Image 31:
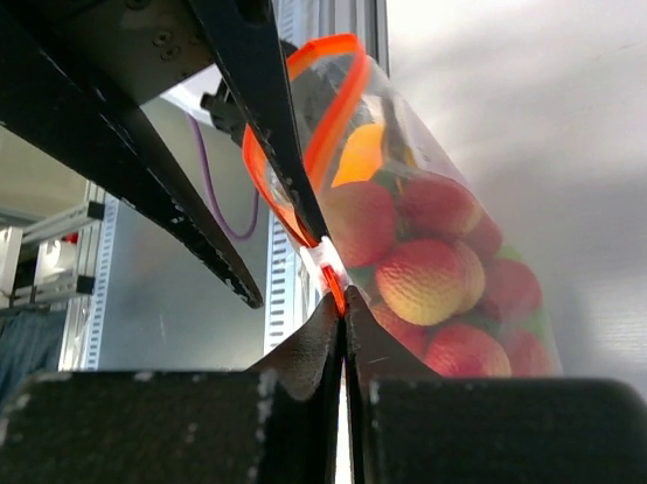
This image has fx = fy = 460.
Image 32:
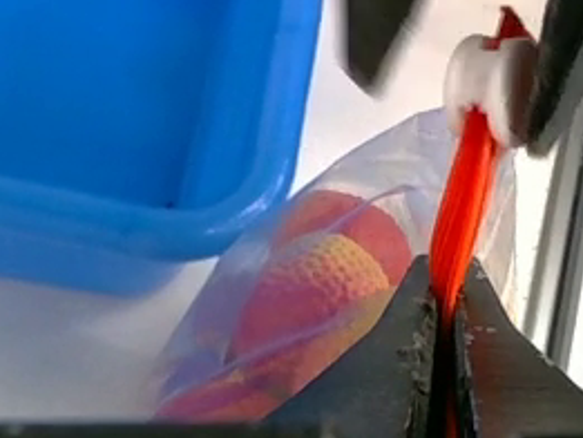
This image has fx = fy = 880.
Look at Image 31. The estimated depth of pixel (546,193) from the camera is 34.1 cm.
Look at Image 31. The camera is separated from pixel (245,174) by 56.0 cm.
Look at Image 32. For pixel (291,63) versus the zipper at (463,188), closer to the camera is the zipper at (463,188).
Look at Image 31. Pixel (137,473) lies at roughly 3.1 cm from the camera.
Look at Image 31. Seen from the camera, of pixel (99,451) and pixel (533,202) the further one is pixel (533,202).
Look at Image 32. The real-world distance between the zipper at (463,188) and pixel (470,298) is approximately 1.6 cm.
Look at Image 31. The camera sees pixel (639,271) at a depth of 29.2 cm.
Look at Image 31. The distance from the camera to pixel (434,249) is 21.9 cm.
